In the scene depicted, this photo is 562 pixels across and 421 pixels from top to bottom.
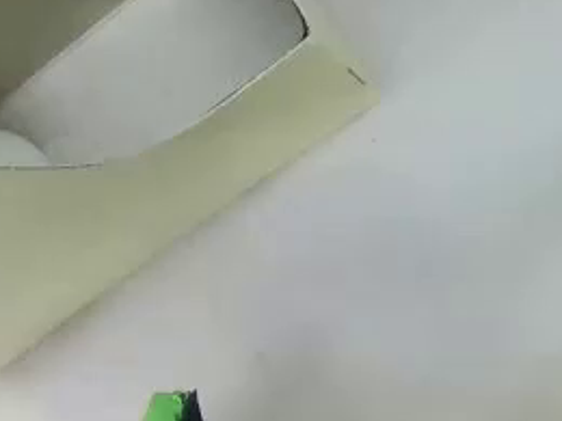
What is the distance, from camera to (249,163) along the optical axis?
238mm

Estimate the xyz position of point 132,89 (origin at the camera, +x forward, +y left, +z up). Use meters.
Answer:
(0.277, 0.054, 0.043)

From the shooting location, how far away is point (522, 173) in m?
0.23

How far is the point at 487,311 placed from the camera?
0.23 meters

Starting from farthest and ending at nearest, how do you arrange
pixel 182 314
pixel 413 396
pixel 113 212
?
pixel 182 314, pixel 413 396, pixel 113 212

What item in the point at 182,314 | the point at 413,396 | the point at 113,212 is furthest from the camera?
the point at 182,314

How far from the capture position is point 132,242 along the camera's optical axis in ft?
0.80

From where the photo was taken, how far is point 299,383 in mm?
252

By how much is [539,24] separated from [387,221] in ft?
0.26

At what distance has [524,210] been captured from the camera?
232 mm

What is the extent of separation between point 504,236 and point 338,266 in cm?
5.4

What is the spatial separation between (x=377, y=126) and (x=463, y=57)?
3.5cm

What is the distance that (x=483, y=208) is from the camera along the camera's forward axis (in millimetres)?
236

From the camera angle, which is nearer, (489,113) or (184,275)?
(489,113)

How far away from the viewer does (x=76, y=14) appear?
0.905ft

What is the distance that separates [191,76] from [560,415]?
167 mm

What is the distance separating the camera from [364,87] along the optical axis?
23.3 cm

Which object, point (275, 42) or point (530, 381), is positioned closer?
point (530, 381)

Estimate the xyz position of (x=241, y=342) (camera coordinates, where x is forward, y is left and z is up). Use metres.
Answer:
(0.259, 0.014, -0.044)

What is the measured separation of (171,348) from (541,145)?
0.462 ft

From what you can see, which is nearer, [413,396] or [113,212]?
[113,212]

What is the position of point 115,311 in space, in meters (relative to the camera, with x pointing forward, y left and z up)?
(0.275, 0.060, -0.036)

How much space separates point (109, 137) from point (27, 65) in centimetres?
4.5
